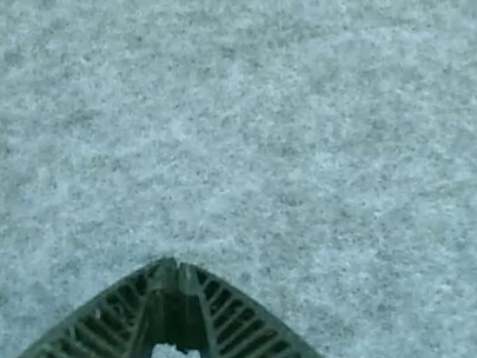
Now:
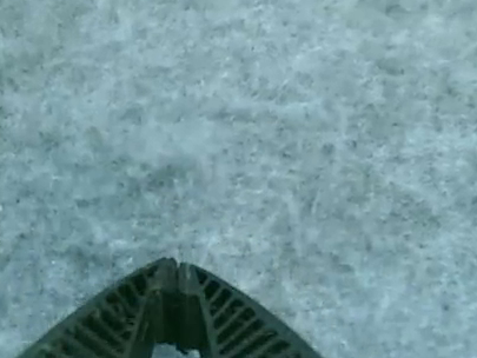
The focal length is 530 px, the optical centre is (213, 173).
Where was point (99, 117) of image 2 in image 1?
[44, 271]
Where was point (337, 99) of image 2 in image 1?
[250, 231]
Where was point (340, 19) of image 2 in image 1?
[246, 164]
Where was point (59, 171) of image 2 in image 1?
[8, 325]
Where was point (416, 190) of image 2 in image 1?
[328, 304]
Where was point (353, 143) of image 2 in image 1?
[269, 268]
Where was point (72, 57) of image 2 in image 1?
[18, 220]
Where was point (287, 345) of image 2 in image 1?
on the gripper
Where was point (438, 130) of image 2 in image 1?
[339, 248]
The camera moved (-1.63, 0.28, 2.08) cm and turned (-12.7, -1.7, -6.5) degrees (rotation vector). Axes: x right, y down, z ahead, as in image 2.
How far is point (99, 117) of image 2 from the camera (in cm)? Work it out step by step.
Match in image 1: (44, 271)
Lens distortion: small
Without the rotation = (44, 271) rotated by (12.7, 1.7, 6.5) degrees = (60, 134)
Shift in x = 60 − 99 = -39 px
Pixels from centre = 60 − 213 = -153 px
Depth = (focal length × move right − pixels from centre × move ahead) / shift = (530 × (-1.63) − (-153) × 2.08) / (-39) = (-863.9 − (-318.24)) / (-39) = -545.66 / (-39) = 14.0 cm
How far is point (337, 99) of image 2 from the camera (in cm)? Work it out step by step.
Match in image 1: (250, 231)
Lens distortion: small
Without the rotation = (250, 231) rotated by (12.7, 1.7, 6.5) degrees = (266, 118)
Shift in x = 266 − 337 = -71 px
Pixels from centre = 266 − 213 = 53 px
Depth = (focal length × move right − pixels from centre × move ahead) / shift = (530 × (-1.63) − 53 × 2.08) / (-71) = (-863.9 − 110.24) / (-71) = -974.14 / (-71) = 13.7 cm
